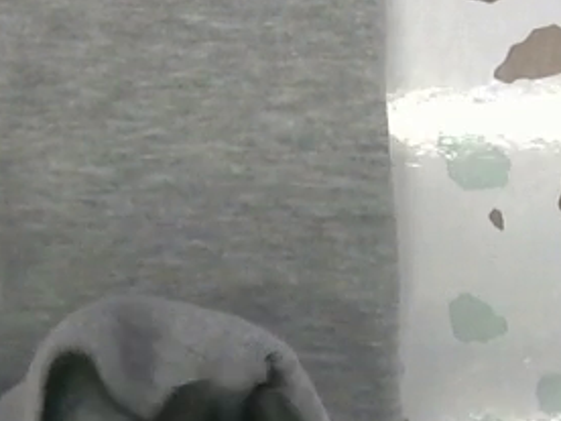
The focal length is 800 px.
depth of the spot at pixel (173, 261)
20 centimeters
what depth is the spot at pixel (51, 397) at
16 centimeters
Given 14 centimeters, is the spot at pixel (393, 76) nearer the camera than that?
No
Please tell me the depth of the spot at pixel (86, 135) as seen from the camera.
21 centimeters
